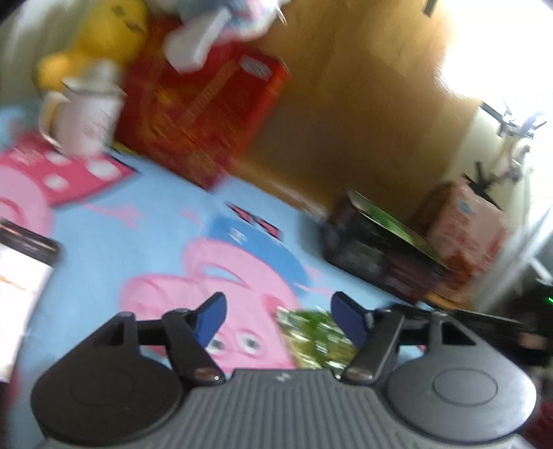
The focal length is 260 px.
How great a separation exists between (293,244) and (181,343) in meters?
0.271

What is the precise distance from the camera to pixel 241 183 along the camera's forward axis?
1.338 ft

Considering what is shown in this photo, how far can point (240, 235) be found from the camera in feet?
0.943

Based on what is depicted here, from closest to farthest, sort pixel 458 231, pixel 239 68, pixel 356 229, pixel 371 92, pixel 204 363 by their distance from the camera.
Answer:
1. pixel 204 363
2. pixel 239 68
3. pixel 356 229
4. pixel 371 92
5. pixel 458 231

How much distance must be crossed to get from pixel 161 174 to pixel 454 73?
53.6 centimetres

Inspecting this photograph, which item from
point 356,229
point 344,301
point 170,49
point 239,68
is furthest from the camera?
point 356,229

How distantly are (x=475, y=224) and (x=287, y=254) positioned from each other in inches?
16.82

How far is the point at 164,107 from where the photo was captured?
279mm

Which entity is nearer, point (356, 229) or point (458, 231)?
point (356, 229)

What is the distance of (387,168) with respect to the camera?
1.446ft

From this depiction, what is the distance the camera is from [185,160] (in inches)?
12.32

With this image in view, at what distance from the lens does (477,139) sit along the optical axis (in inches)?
16.29

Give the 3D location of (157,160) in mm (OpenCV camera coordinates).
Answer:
(-173, -107, 314)

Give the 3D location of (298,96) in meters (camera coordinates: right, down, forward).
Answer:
(0.025, -0.233, 0.379)

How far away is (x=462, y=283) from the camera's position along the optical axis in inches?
18.34

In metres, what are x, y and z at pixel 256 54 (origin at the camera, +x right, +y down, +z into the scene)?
(-0.031, -0.217, 0.247)

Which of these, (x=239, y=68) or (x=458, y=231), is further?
(x=458, y=231)

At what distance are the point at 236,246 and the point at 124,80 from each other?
11.39 inches

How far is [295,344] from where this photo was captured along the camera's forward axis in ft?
0.661

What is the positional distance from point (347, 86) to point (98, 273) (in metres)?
0.427

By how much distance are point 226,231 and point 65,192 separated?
18.2 centimetres

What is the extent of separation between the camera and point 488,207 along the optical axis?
43.2cm

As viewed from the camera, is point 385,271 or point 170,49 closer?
point 170,49
